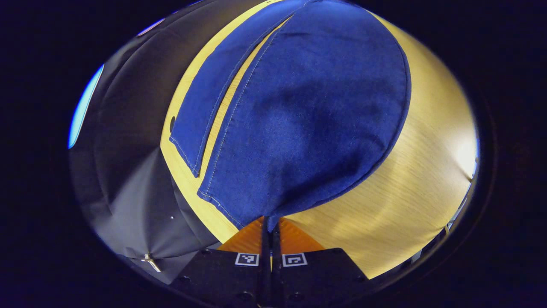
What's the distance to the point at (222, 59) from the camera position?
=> Around 181 millimeters.
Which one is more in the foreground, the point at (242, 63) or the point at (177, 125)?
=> Closer: the point at (242, 63)
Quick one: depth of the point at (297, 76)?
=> Maybe 116 millimeters.
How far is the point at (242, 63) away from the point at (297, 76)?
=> Best guess: 112 millimeters.
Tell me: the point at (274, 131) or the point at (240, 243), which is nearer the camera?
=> The point at (240, 243) is the nearer one.
